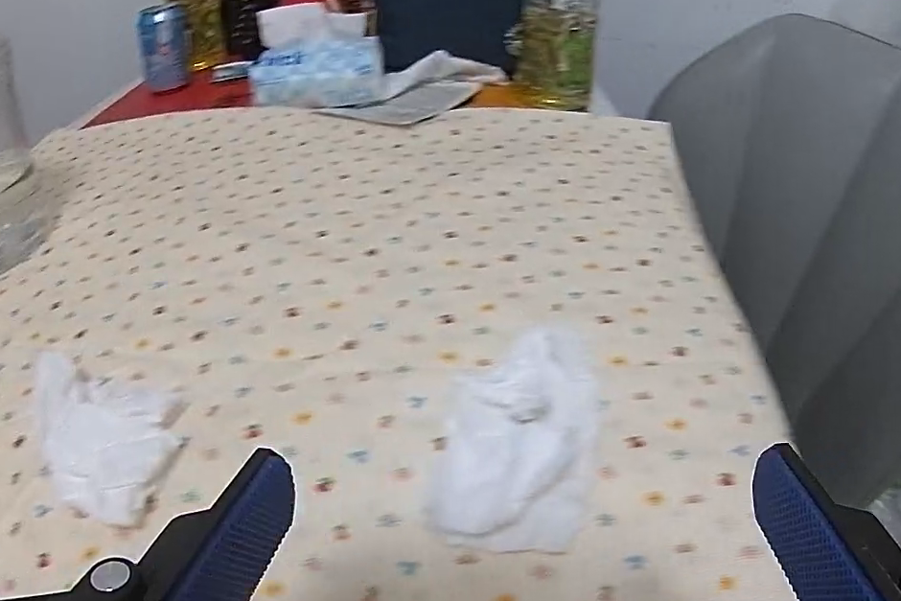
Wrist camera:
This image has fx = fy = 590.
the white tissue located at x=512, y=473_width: 0.07 meters
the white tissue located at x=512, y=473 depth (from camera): 0.23 meters
